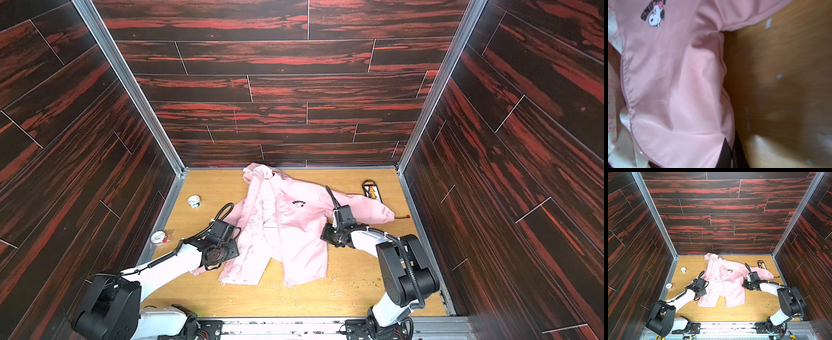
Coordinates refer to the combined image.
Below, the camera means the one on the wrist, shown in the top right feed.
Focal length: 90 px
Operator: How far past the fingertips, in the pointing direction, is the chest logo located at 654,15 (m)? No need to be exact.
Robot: 0.11 m.
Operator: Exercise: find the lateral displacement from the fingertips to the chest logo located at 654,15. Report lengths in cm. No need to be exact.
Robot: 11 cm left.
